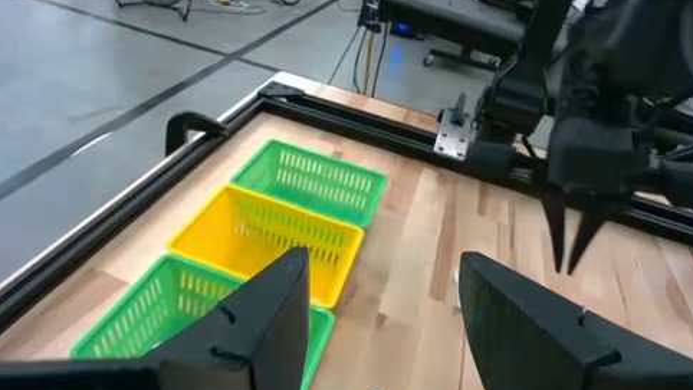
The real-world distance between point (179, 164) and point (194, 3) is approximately 386 cm.
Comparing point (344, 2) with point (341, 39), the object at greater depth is point (344, 2).
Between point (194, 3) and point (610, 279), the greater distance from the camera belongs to point (194, 3).
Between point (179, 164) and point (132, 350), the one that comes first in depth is point (132, 350).
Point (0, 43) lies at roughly 267 cm from the camera.
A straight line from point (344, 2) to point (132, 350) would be 495 cm long.
